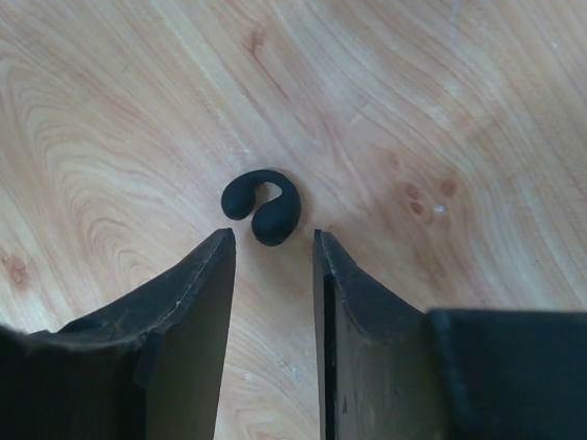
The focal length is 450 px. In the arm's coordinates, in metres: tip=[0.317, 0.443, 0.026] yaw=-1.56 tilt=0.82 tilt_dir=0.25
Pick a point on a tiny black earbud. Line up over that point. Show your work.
Tiny black earbud: pixel (277, 215)
Where the gripper would land: (269, 239)
Error right in the image ≈ 0.003 m
Error up in the image ≈ 0.008 m
Image right, in the arm's axes = (cos(yaw), sin(yaw)) = (cos(-1.56), sin(-1.56)) = (0.011, -1.000)
Image up, in the arm's axes = (-sin(yaw), cos(yaw)) = (1.000, 0.011)
Move = error right * image right + error up * image up = 0.003 * (0.011, -1.000) + 0.008 * (1.000, 0.011) = (0.008, -0.003) m
Goal = tip + move = (0.317, 0.443) + (0.008, -0.003) = (0.325, 0.440) m
Distance to move = sqrt(0.008^2 + (-0.003)^2) = 0.009 m
Lined up before moving (within 0.02 m)? 0.009 < 0.02, so yes
